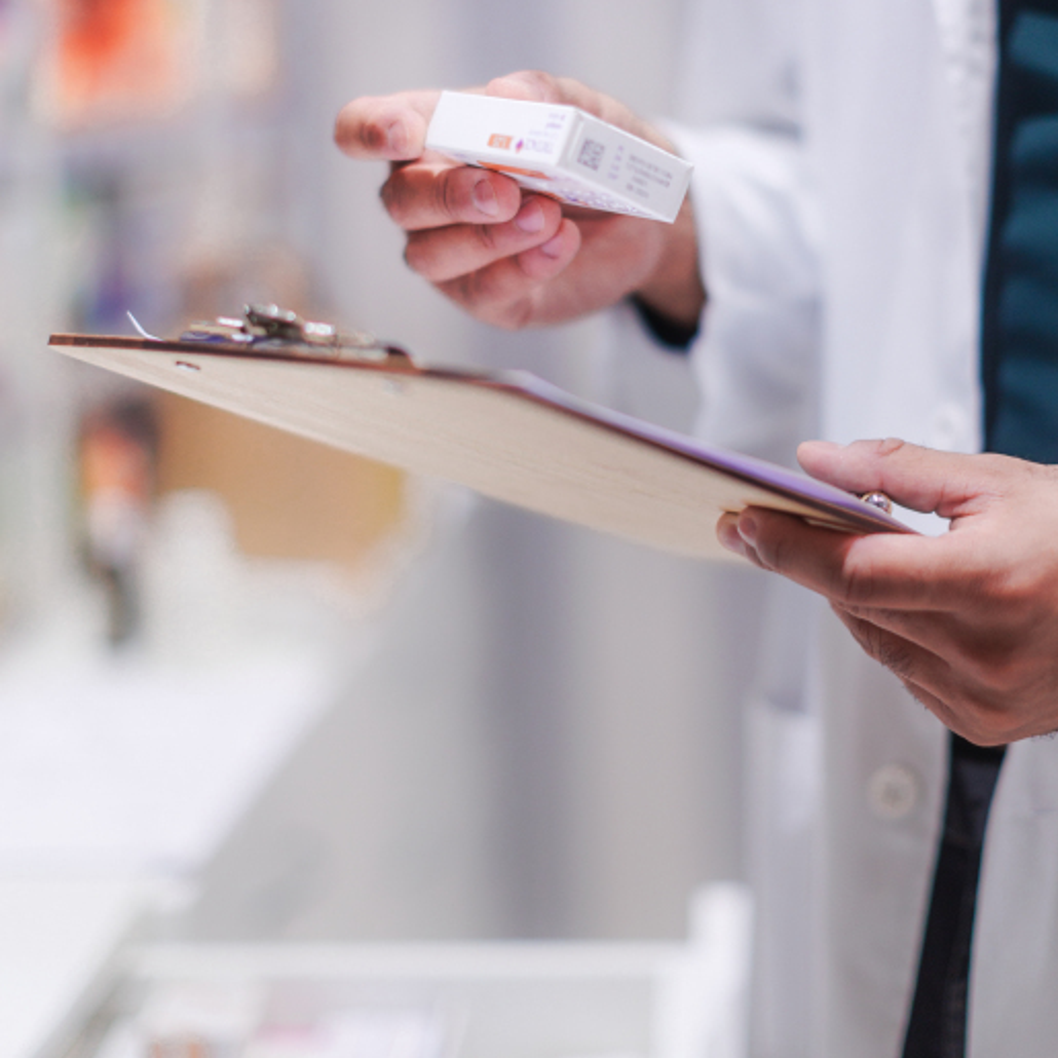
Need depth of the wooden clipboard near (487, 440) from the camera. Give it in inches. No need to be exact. 29 inches
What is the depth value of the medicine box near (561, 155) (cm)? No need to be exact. 80 centimeters
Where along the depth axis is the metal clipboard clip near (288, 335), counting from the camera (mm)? 763 millimeters
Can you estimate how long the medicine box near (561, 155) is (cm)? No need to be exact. 10 centimeters
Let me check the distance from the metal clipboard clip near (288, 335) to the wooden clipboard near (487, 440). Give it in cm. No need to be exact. 9 centimeters
